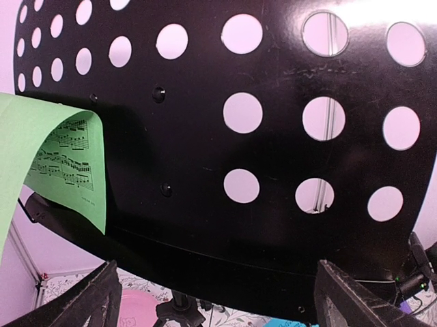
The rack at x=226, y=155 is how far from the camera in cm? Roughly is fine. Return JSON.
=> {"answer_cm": 13}
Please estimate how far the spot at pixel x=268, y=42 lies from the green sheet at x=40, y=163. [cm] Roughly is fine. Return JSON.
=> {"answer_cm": 26}
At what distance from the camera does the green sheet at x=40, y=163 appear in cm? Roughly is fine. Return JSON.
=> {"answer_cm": 21}
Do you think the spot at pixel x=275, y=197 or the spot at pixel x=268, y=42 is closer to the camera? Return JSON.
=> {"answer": "spot at pixel x=268, y=42"}
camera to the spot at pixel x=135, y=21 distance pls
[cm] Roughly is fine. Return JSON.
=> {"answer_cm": 13}
